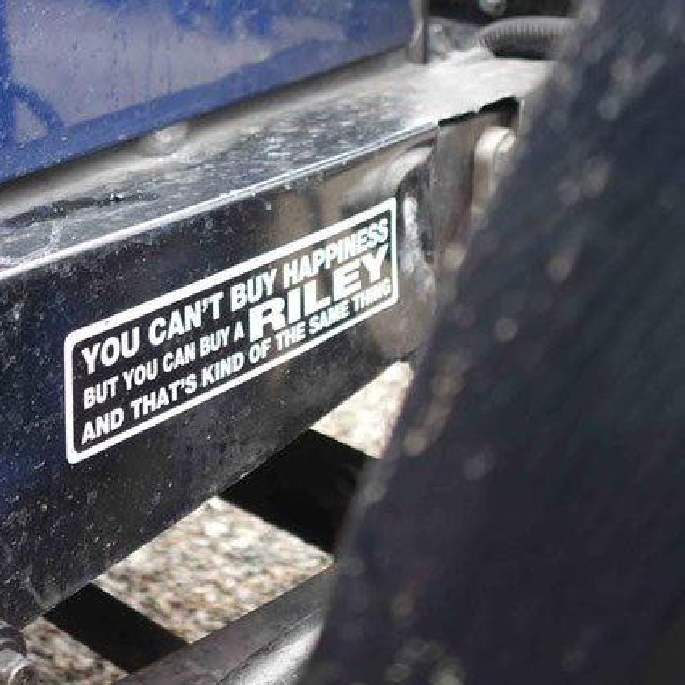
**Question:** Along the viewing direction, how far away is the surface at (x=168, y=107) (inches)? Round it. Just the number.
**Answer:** 36

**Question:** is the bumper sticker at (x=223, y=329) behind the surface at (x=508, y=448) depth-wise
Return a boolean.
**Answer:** true

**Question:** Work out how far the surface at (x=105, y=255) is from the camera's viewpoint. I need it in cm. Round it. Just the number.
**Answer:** 83

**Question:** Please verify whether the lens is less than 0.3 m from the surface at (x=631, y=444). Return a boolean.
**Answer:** false

